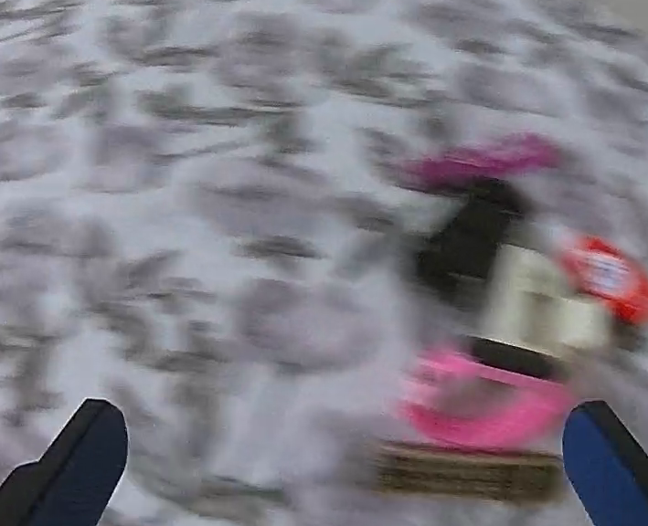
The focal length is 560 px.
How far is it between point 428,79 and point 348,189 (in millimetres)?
96

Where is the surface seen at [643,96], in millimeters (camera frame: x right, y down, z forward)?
(217, -113, 325)

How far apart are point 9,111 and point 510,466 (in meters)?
0.356

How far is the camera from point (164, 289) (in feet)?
0.874

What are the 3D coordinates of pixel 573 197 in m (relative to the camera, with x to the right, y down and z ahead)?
(0.138, -0.036, 0.289)

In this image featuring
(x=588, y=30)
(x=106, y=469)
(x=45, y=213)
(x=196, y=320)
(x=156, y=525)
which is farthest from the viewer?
(x=588, y=30)

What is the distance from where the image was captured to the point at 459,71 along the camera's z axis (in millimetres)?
330

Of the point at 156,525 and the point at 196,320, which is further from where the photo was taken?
the point at 196,320

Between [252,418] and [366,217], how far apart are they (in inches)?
4.52

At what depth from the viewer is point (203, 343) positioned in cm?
25.5

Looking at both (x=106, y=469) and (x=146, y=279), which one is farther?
(x=146, y=279)

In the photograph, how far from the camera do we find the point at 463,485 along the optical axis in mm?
212

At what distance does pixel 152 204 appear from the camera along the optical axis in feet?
0.945

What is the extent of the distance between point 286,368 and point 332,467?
49mm

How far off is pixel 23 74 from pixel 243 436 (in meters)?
0.290

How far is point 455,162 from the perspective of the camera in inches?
11.35

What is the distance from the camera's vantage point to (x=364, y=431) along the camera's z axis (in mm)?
238

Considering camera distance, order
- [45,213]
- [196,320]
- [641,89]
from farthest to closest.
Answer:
1. [641,89]
2. [45,213]
3. [196,320]

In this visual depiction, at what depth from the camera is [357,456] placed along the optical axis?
0.233m

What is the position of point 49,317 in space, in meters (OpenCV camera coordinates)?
(-0.138, 0.028, 0.259)

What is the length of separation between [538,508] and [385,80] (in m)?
0.251

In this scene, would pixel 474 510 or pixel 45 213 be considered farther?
pixel 45 213

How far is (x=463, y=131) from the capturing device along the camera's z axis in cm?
30.9
